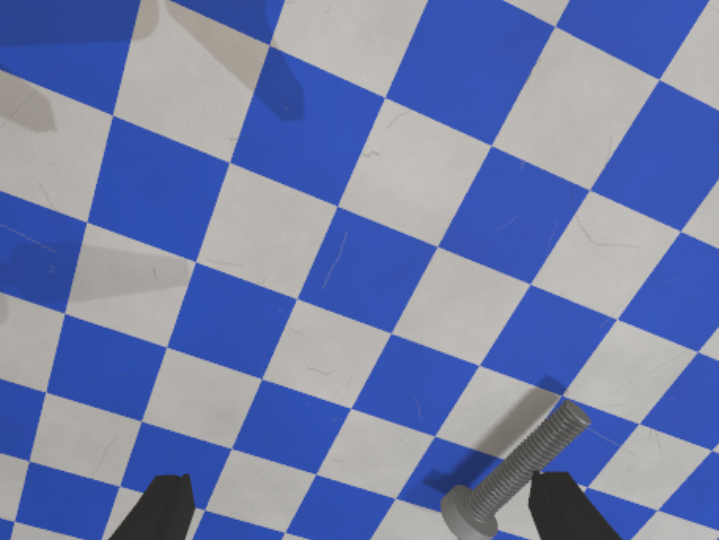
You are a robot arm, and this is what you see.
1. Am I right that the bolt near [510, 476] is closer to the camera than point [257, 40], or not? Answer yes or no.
no
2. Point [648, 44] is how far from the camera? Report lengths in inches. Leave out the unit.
8.3
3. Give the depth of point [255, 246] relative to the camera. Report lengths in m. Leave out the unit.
0.237
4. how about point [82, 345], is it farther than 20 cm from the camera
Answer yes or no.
yes
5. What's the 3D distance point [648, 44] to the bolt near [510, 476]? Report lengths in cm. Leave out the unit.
19.9
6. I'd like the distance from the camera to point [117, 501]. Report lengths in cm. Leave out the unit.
29.4
